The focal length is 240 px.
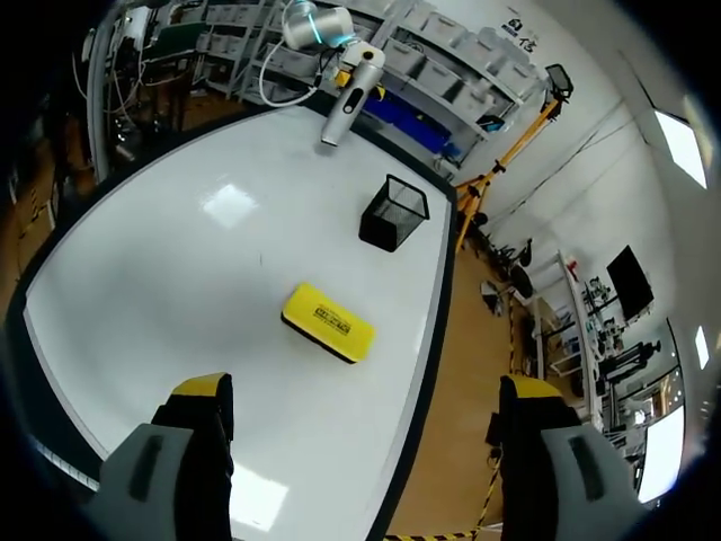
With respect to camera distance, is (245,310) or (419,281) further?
(419,281)

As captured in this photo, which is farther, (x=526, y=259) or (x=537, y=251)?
(x=537, y=251)

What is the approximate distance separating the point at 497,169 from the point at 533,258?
1.566 meters

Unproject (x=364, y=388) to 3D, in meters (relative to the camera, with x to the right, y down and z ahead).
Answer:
(-0.002, 0.137, 0.268)

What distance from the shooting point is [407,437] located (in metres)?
0.255

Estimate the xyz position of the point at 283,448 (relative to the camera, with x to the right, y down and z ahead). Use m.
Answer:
(-0.086, 0.179, 0.188)

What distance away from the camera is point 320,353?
268mm

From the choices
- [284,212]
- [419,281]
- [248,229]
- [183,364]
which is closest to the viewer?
[183,364]

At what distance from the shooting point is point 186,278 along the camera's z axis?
0.228 m

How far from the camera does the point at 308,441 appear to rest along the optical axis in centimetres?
20.4

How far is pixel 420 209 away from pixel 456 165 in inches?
69.20

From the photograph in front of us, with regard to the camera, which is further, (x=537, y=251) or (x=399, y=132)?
(x=537, y=251)

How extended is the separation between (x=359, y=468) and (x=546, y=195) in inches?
108.83

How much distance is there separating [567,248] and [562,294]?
0.830 m

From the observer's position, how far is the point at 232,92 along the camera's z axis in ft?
5.926

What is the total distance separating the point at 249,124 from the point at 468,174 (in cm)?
223.0

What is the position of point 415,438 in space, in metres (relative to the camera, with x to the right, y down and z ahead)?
(0.065, 0.218, 0.259)

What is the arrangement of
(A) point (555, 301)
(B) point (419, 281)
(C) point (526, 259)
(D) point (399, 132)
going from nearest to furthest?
(B) point (419, 281) < (C) point (526, 259) < (D) point (399, 132) < (A) point (555, 301)

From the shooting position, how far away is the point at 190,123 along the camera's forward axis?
1.400 m

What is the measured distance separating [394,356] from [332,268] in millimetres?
152

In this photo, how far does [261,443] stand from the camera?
181mm

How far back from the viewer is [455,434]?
1113 millimetres

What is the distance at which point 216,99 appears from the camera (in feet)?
5.756
